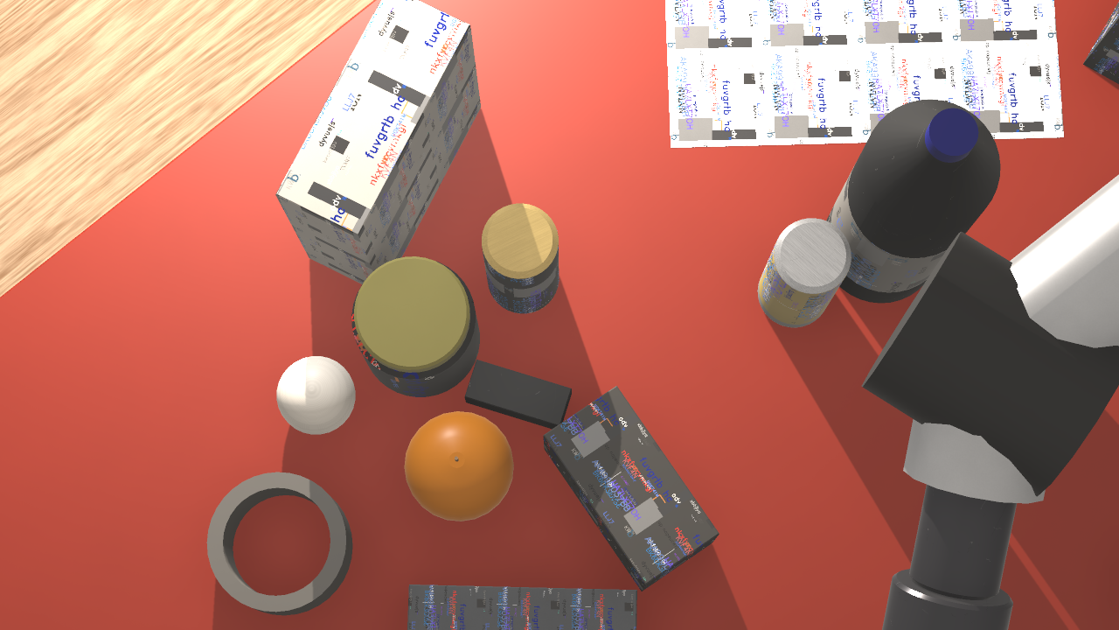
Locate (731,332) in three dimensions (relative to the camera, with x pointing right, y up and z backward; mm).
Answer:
(127, -13, -1605)

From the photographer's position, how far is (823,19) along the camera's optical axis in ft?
5.415

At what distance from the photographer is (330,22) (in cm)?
233.9

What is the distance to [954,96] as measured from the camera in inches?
64.52

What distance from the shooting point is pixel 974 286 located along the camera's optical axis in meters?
1.183

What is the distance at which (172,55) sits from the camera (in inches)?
91.82

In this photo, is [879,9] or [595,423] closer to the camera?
[595,423]

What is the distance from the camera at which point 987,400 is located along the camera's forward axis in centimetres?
117.8

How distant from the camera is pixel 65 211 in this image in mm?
2300

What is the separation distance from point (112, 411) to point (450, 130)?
1.066 ft

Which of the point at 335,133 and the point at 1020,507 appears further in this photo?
the point at 1020,507

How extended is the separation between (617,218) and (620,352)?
10.2cm

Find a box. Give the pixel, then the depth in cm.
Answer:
(629, 488), 150.6 cm

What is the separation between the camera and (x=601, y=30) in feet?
5.411

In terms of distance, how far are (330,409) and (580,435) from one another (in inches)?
7.15

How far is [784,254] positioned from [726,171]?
0.166 meters

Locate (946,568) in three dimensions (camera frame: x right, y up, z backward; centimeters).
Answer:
(21.8, -14.3, -122.1)

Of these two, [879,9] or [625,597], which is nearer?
[625,597]
